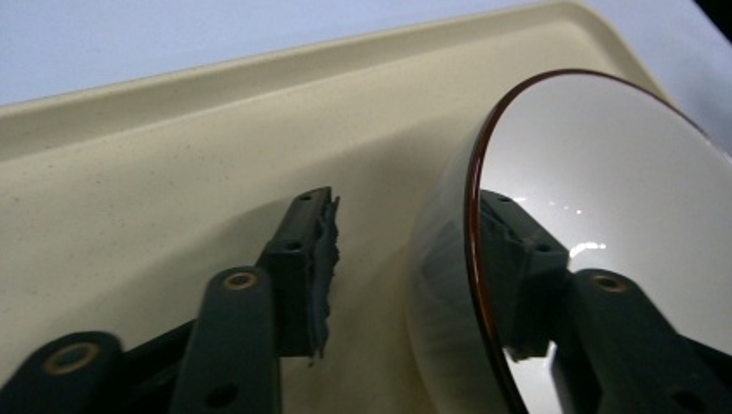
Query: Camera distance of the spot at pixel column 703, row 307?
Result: Looks like 4.8 inches.
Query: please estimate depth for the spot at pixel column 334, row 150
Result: 5.4 inches, roughly.
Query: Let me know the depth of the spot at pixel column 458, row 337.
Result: Close to 2.7 inches.
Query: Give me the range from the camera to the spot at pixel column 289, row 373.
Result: 4.1 inches, roughly.
